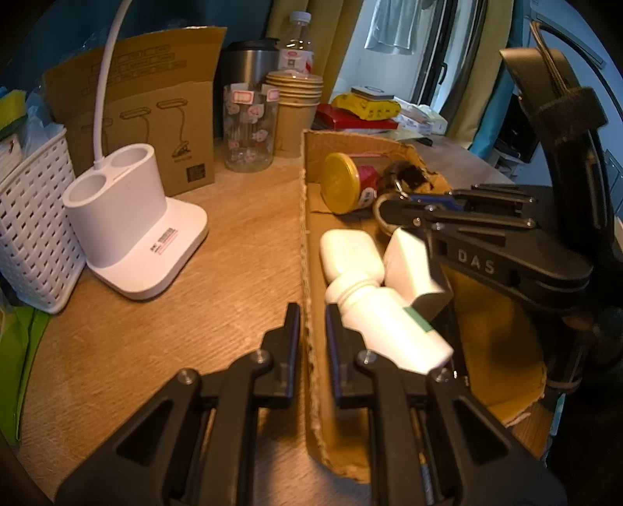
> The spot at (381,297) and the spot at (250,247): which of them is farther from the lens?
The spot at (250,247).
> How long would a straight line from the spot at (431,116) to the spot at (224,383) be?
About 72.0 cm.
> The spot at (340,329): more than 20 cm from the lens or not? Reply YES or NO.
NO.
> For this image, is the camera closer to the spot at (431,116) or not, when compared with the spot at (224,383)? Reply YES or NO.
NO.
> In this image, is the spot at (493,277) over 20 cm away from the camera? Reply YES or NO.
NO.
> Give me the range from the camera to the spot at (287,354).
About 8.1 cm.
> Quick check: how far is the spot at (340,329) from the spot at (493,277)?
About 6.8 cm.
